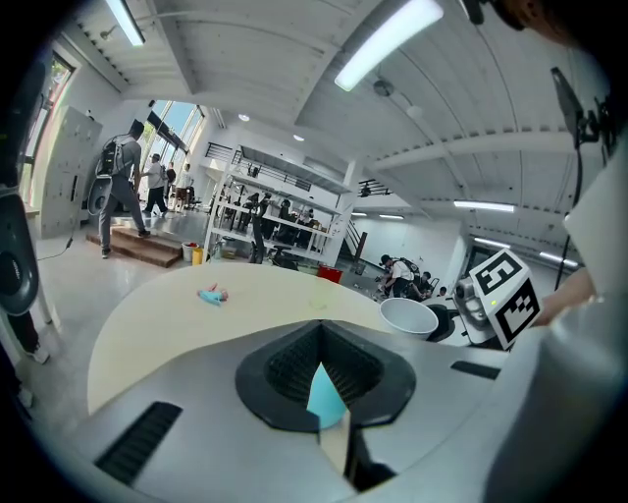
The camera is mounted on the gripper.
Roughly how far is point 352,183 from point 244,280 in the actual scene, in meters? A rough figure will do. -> It comes to 2.8 metres.
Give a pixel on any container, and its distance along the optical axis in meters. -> 409,318, 0.2 metres
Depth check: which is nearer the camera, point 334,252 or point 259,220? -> Point 259,220 is closest.
